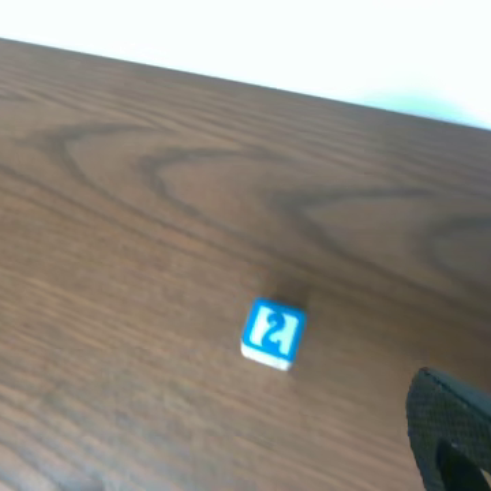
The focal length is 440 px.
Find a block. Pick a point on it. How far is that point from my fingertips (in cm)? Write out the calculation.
Where the fingertips would meet: pixel (184, 406), depth ≈ 9.5 cm
Block: pixel (276, 321), depth ≈ 25.0 cm
Forward = object depth − fingertip depth = 25.0 − 9.5 = 15.5 cm
Right of the fingertips ≈ 5.2 cm
Down from the fingertips ≈ 0.9 cm
Straight-line distance = √(forward² + right² + down²) = √(15.5² + 5.2² + 0.9²) = 16.4 cm
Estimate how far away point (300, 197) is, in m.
0.318
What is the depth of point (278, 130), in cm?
34.4
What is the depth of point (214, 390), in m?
0.268
